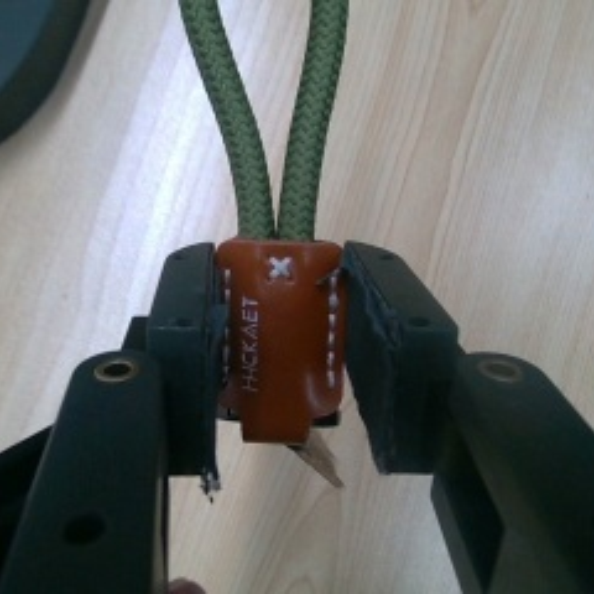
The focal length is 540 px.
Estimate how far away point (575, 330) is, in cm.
22.7
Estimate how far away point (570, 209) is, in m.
0.233
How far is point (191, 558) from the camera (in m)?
0.216
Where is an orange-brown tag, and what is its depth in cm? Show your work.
Location: (283, 288)
Edges: (280, 243), (280, 441)
Size in the image = 441 - 243 = 198 px
Physical size ≈ 3.7 cm
Depth = focal length * physical size / size in the image = 540 * 3.7 / 198 = 10.1 cm
